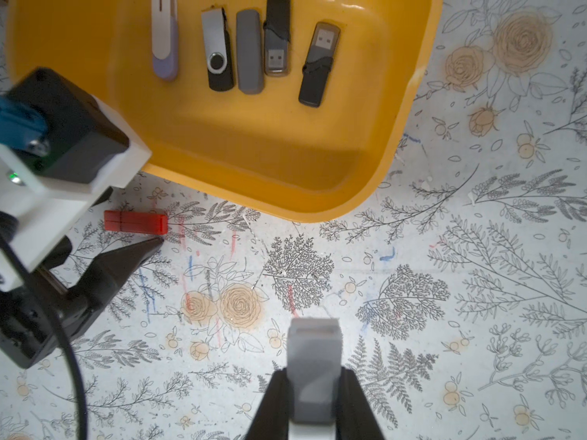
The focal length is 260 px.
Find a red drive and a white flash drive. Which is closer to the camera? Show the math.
Red drive: pixel (130, 221), depth ~ 22.9 cm
White flash drive: pixel (164, 56), depth ~ 20.6 cm
Depths: 20.6 < 22.9
Closer: white flash drive
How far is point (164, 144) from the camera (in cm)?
22.1
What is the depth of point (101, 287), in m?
0.186
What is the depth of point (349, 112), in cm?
20.5
